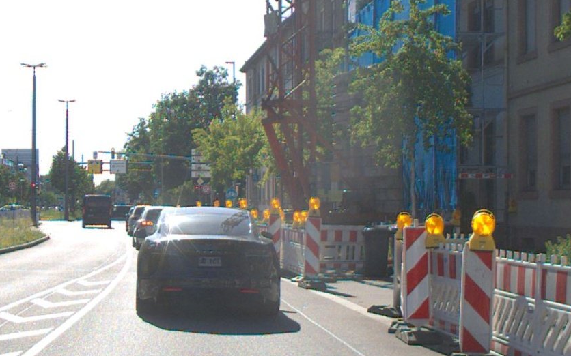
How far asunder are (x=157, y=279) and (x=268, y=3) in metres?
18.8

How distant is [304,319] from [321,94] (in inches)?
904

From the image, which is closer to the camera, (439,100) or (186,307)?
(186,307)

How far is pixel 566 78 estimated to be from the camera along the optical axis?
28.0m

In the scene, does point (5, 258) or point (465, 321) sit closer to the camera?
point (465, 321)

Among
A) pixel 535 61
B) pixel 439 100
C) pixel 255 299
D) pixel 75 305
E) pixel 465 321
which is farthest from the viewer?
pixel 535 61

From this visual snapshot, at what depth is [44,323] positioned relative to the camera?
13535 mm

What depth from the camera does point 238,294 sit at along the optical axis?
558 inches

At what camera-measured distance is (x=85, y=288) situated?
778 inches

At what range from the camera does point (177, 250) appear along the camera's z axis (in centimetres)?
1412

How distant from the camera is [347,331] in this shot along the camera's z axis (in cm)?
1354

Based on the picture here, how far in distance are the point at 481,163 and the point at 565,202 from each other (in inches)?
253

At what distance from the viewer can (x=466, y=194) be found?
35.2m

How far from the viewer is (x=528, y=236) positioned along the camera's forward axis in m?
30.6

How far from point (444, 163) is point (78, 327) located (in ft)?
67.1

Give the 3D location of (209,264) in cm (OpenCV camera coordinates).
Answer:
(-98, 107, 1416)

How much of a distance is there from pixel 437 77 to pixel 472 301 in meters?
16.5

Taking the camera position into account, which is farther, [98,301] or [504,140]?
[504,140]

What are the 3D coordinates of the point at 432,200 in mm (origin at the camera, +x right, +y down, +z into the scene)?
(4369, 664, 33586)

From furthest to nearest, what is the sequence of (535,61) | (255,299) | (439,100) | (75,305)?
(535,61) → (439,100) → (75,305) → (255,299)

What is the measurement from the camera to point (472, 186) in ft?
115

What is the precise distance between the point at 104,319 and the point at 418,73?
14.4 m

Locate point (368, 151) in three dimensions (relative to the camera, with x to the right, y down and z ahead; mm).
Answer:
(2333, -712, 31759)
